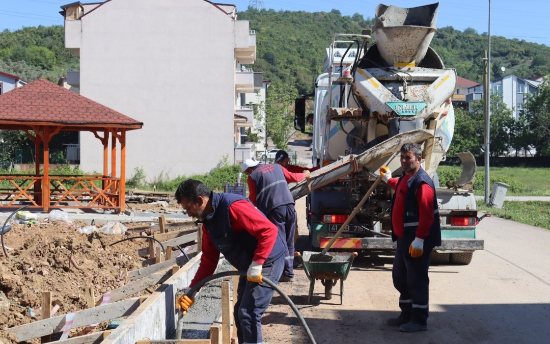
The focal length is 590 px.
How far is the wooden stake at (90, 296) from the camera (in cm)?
666.8
